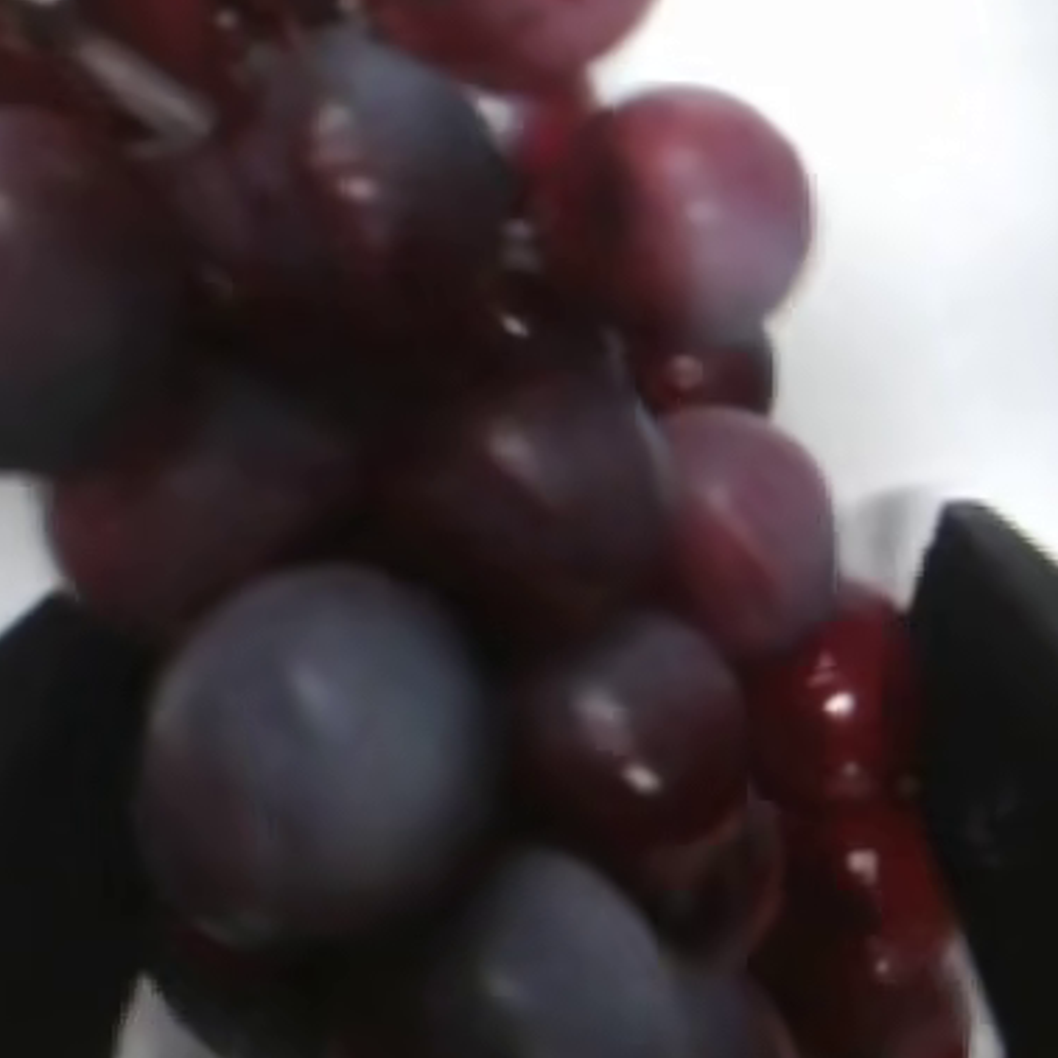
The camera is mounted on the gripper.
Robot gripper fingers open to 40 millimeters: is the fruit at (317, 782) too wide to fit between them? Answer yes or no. no
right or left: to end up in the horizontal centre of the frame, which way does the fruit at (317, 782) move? right
